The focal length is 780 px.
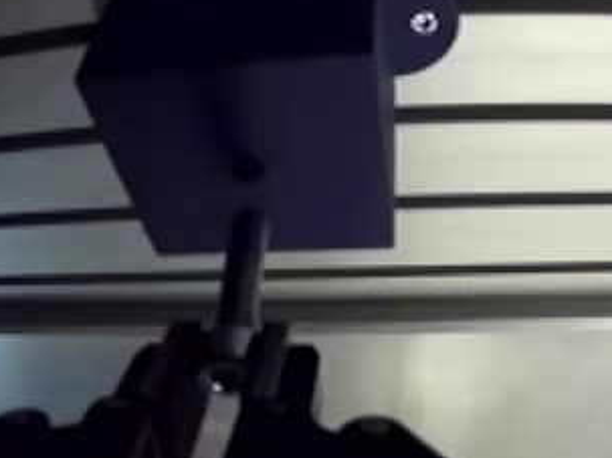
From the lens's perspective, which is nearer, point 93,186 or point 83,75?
point 83,75

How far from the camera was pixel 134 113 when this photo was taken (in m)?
0.192

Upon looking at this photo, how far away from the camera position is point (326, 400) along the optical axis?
452 millimetres

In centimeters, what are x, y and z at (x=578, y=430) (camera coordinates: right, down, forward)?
(17.3, 12.8, 46.1)

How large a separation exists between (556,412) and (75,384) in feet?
0.974

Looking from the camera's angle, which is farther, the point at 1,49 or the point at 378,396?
the point at 378,396

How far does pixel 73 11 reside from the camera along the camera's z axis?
25.3 cm

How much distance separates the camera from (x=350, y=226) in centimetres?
22.1

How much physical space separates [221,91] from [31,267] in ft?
0.778

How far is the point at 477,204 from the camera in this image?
319mm

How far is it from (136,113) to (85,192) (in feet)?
0.489

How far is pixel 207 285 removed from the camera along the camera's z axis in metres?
0.385

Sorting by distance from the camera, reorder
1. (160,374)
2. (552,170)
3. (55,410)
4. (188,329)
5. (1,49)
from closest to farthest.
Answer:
(160,374), (188,329), (1,49), (552,170), (55,410)

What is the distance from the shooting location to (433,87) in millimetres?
269

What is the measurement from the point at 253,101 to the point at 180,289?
216 millimetres

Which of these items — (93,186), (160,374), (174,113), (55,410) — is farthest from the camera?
(55,410)

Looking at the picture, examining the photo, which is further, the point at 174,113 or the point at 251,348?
the point at 174,113

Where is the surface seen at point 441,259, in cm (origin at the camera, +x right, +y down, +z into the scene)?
(6.1, 1.4, 34.9)

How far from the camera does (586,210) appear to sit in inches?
12.33

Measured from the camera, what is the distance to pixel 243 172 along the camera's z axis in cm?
20.7

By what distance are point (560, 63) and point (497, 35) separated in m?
0.026

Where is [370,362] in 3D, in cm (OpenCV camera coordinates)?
(3.5, 7.2, 41.2)

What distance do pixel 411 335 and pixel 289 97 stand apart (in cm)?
22.8
